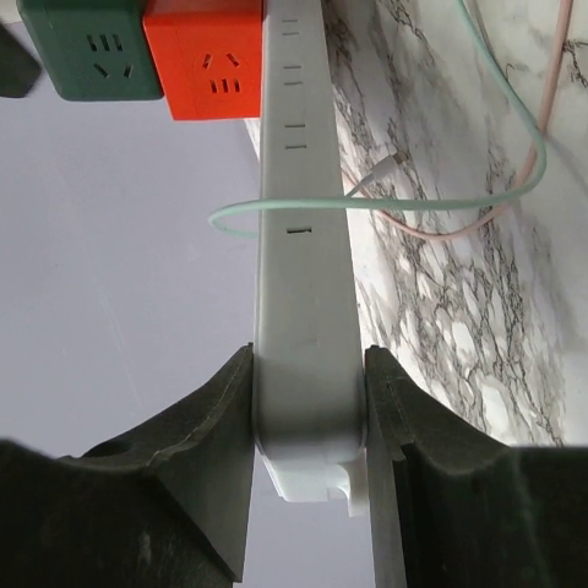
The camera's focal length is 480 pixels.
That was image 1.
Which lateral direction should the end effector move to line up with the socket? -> left
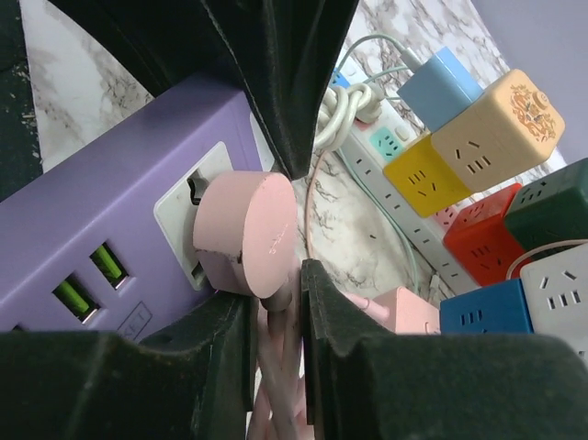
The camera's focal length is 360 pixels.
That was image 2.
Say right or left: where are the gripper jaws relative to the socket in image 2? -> left
